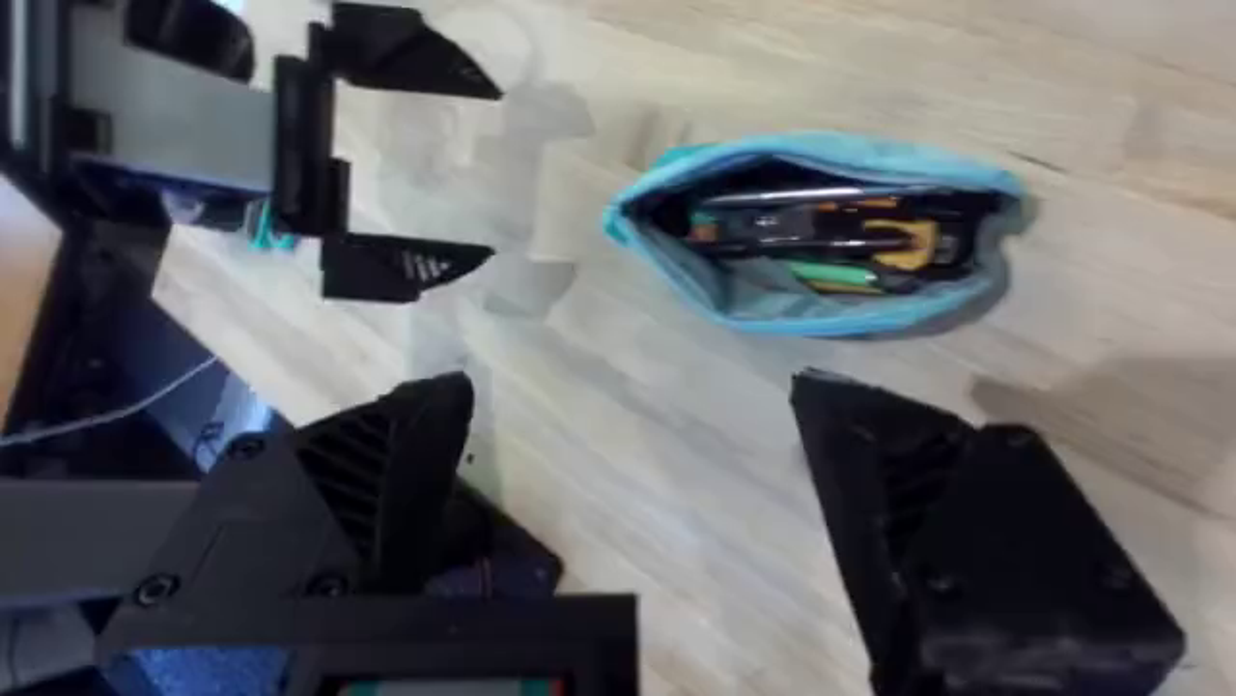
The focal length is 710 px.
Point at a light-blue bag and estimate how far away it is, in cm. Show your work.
Location: (740, 292)
Endpoints: (607, 233), (1007, 233)
Size in the image = 1007 - 607 = 400 px
Physical size ≈ 23.1 cm
Depth = focal length × physical size / size in the image = 710 × 23.1 / 400 = 41.0 cm
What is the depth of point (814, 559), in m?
0.442
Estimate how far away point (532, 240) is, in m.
0.563
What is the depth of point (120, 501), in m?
0.341
